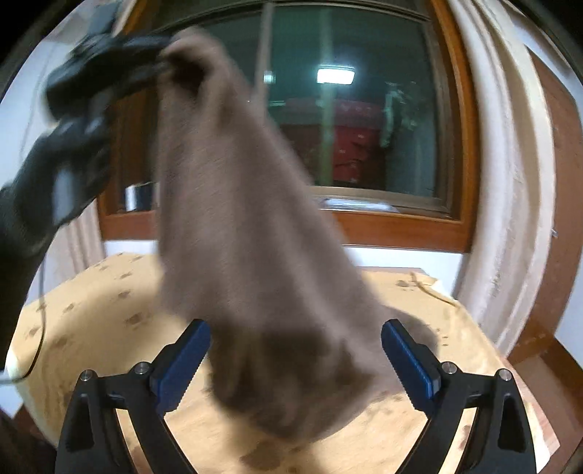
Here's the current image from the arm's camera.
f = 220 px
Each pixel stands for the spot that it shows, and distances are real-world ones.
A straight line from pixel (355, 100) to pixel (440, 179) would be forty-two centimetres long.
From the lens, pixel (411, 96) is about sixty centimetres away.
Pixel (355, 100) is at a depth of sixty-four centimetres.
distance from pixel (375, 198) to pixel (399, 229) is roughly fifteen centimetres
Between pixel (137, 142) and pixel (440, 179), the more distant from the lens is pixel (137, 142).
